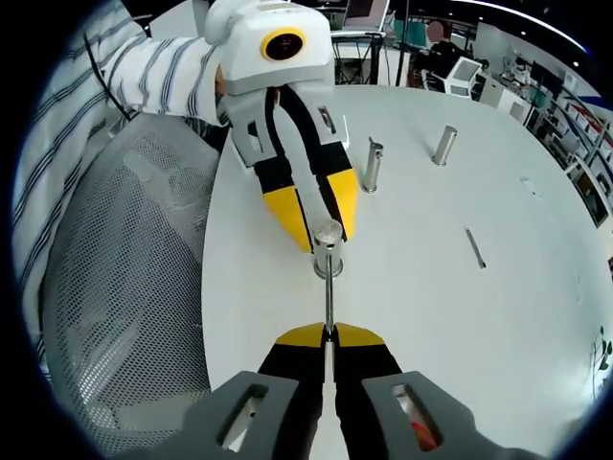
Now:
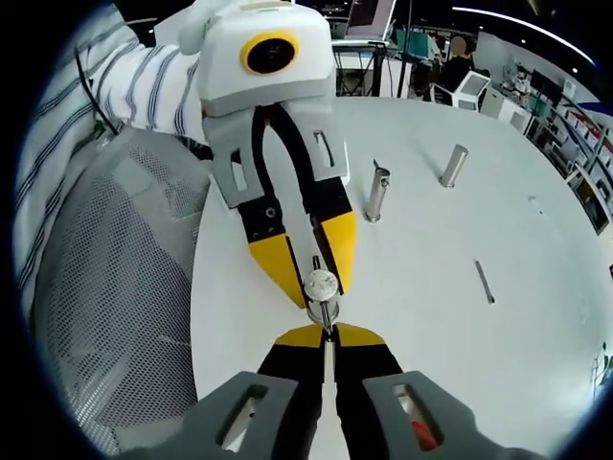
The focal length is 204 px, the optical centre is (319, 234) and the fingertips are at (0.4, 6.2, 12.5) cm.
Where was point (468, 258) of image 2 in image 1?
[459, 226]
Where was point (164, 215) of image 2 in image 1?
[170, 202]
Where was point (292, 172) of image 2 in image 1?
[300, 141]
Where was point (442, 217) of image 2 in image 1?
[433, 190]
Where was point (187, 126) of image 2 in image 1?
[200, 108]
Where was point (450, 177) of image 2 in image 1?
[442, 156]
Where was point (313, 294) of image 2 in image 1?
[320, 237]
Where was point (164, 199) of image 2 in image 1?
[169, 189]
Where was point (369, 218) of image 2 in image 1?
[366, 189]
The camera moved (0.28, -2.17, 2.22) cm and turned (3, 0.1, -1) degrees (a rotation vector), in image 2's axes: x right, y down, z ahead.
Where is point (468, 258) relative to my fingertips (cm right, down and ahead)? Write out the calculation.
In image 1: (459, 226)
Lens distortion: too large to triangulate
Depth ≈ 18.1 cm
Right of the camera ≈ 16.7 cm
Down from the camera ≈ 2.7 cm
Offset = (right, down, depth) − fingertips = (16.7, 2.7, 18.1) − (0.4, 6.2, 12.5) = (16.3, -3.5, 5.6) cm
Between the fingers? no
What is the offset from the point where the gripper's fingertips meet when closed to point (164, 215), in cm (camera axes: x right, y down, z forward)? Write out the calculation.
In image 1: (170, 202)
Lens distortion: too large to triangulate
Depth ≈ 20.8 cm
Right of the camera ≈ -20.2 cm
Down from the camera ≈ -2.5 cm
Offset = (right, down, depth) − fingertips = (-20.2, -2.5, 20.8) − (0.4, 6.2, 12.5) = (-20.6, -8.7, 8.3) cm
Between the fingers? no
